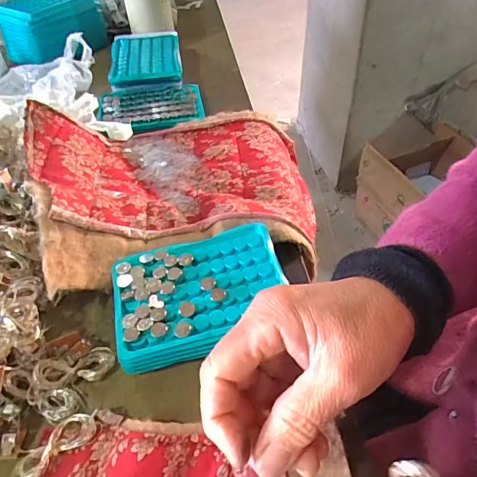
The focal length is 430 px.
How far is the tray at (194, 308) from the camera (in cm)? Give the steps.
Edges: (114, 329), (289, 281)
Real size ≈ 14.1 cm
Apparent size = sqrt((289 - 114)^2 + (329 - 281)^2) = 181 px
Distance = focal length * real size / apparent size = 430 * 14.1 / 181 = 33.5 cm
